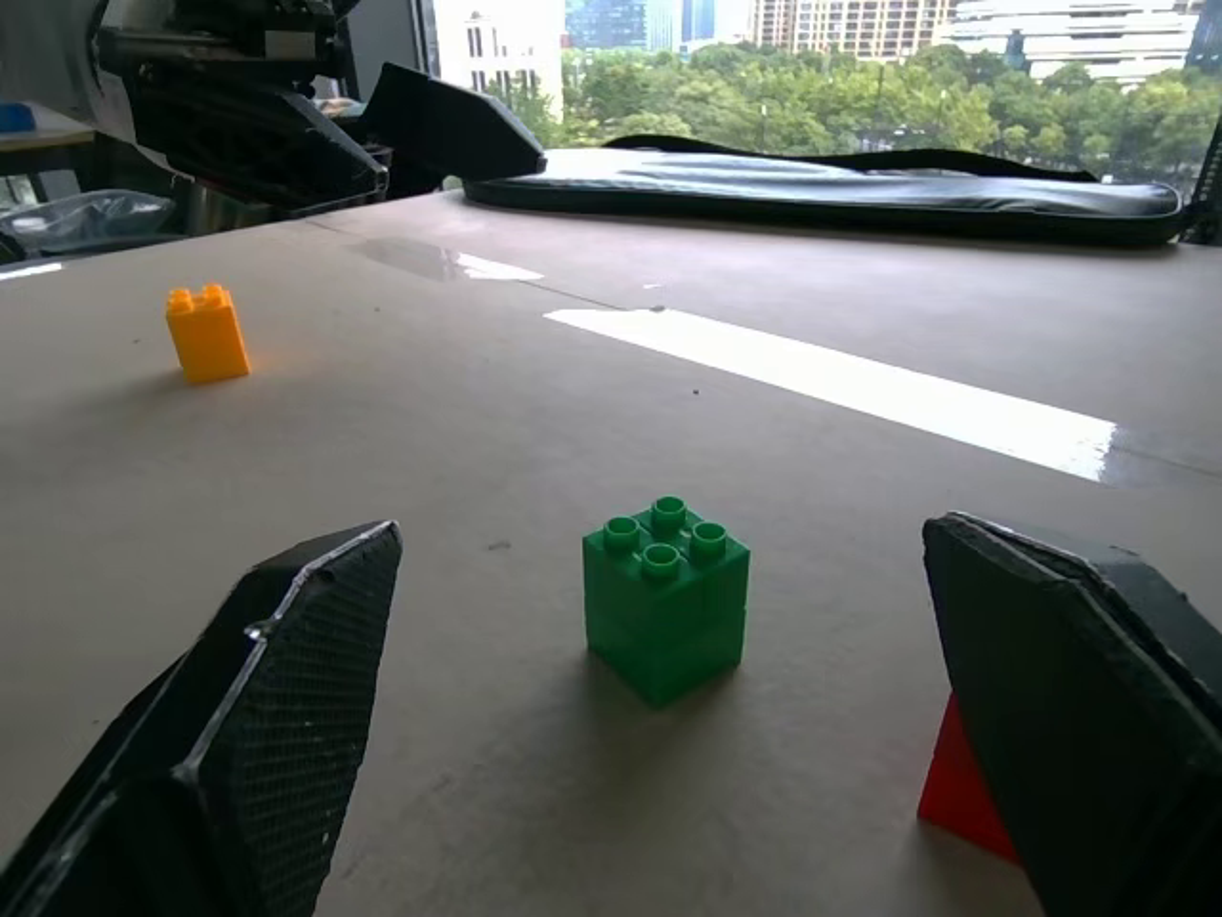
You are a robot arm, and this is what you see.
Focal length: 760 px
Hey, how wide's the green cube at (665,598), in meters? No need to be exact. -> 0.04 m
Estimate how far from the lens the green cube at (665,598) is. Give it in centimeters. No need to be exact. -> 18 cm
